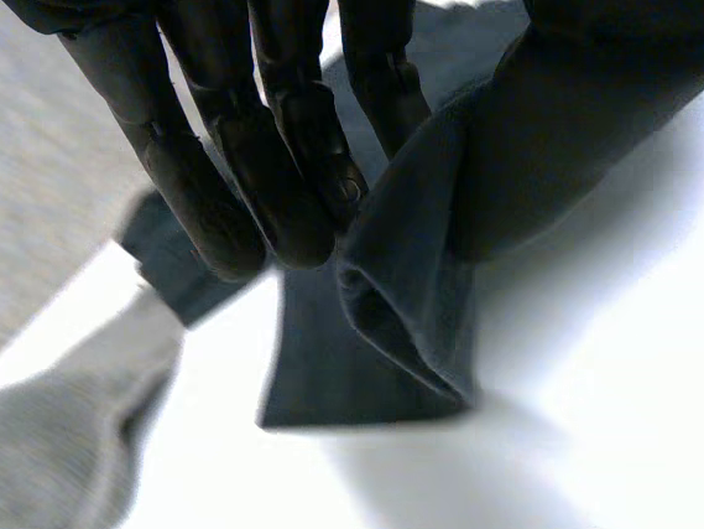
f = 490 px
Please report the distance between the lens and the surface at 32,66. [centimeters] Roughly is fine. It's 57 cm away.
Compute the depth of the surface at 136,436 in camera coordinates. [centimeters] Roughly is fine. 31 cm or so.
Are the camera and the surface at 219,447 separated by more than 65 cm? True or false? false
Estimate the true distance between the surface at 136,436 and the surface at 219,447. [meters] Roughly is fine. They're about 0.07 m apart.
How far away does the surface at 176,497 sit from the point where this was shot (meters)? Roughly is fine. 0.26 m from the camera.
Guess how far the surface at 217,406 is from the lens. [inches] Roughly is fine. Roughly 12 in from the viewpoint.
